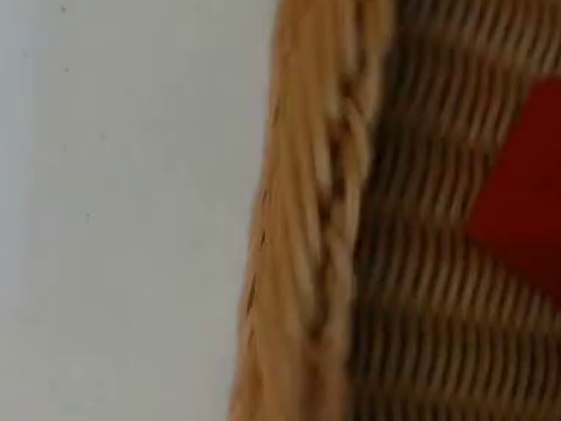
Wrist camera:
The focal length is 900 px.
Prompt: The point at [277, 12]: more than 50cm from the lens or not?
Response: no

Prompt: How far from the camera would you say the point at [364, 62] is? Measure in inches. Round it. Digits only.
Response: 7

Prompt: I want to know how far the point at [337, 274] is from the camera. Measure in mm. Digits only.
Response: 167

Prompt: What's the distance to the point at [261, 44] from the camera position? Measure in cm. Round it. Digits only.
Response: 24

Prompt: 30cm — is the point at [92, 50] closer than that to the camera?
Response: yes

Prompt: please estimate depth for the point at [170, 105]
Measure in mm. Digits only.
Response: 222

